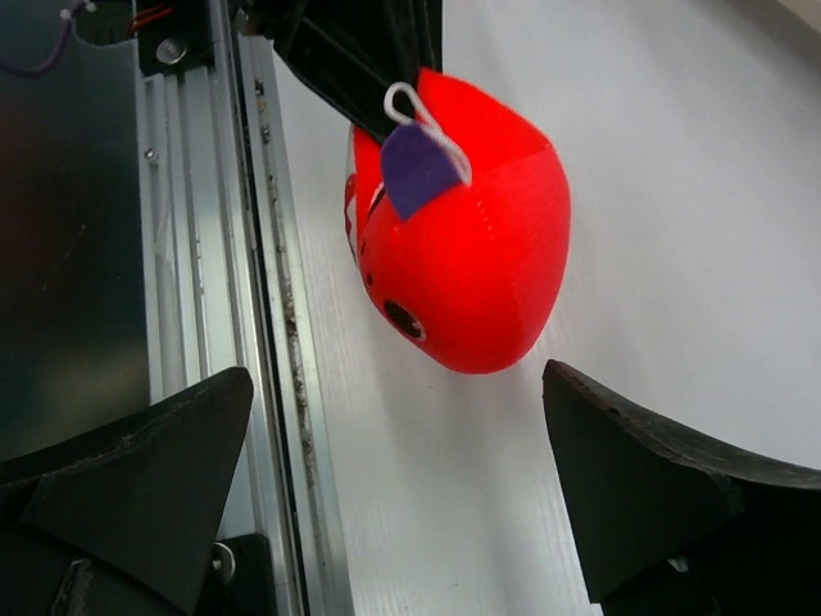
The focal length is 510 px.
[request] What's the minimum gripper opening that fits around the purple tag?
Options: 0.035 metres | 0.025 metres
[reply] 0.025 metres
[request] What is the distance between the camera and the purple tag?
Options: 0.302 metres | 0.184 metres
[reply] 0.184 metres
